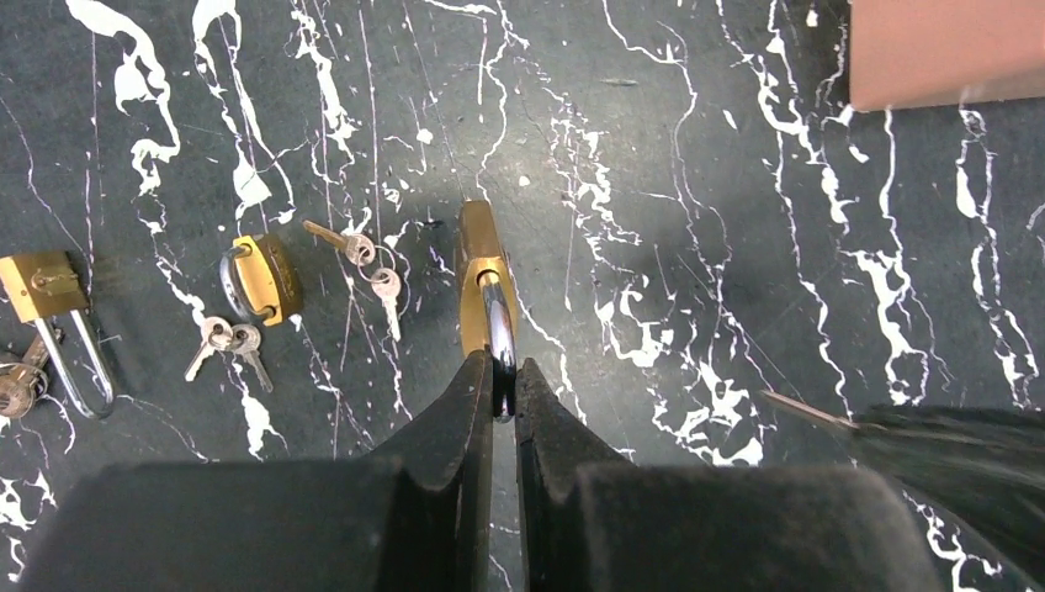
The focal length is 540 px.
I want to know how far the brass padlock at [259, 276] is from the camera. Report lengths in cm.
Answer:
The camera is 21.1 centimeters from the brass padlock at [259, 276].
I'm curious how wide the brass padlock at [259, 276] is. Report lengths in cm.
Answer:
About 3.2 centimeters across.
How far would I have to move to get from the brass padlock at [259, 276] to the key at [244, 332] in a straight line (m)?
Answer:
Estimated: 0.045 meters.
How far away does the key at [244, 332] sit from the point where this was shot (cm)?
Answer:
Looks like 24.1 centimeters.
